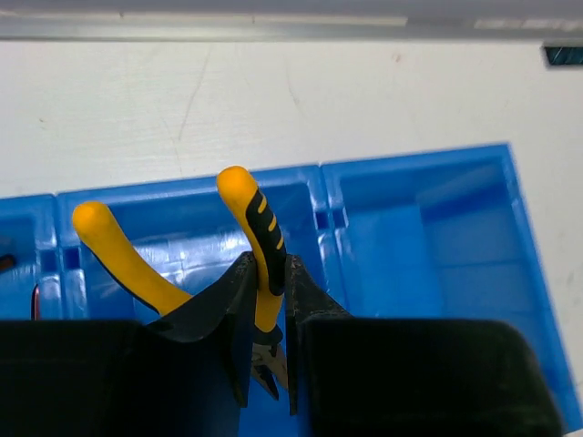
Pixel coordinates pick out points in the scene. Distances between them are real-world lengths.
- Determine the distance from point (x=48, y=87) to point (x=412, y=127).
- roughly 34.8 cm
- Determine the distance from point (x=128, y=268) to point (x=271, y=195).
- roughly 12.0 cm
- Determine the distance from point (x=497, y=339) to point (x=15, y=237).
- roughly 26.4 cm
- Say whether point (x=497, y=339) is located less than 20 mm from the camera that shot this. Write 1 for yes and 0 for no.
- 0
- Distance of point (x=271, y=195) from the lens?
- roughly 23.1 cm
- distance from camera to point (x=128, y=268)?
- roughly 12.6 cm
